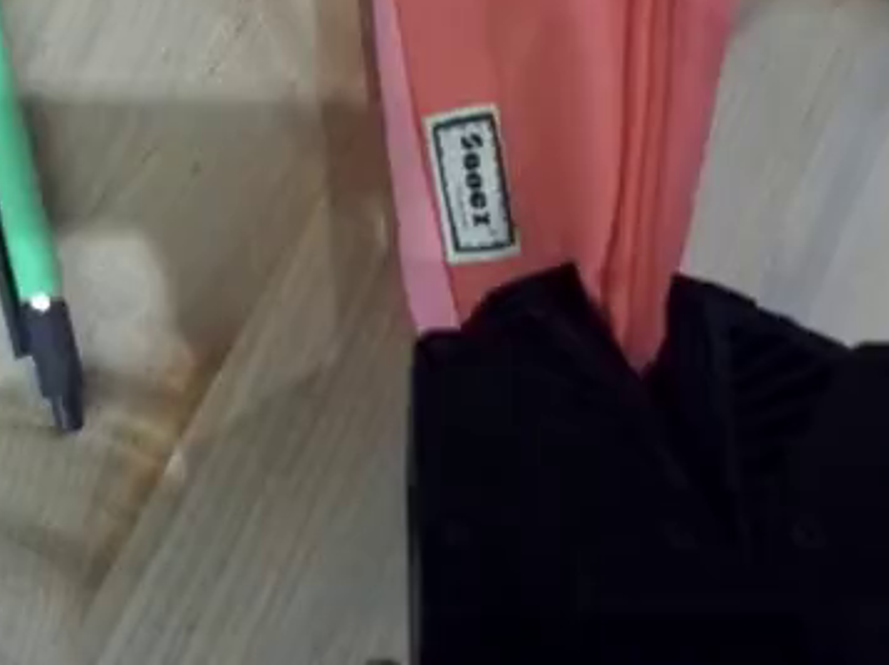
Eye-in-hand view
The maximum extent of the white label is roughly 1.3 inches.
